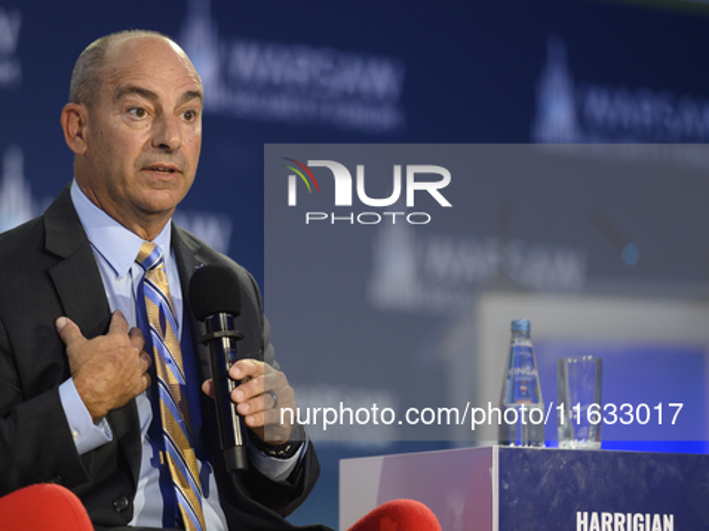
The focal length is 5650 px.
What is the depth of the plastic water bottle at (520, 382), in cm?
904.4
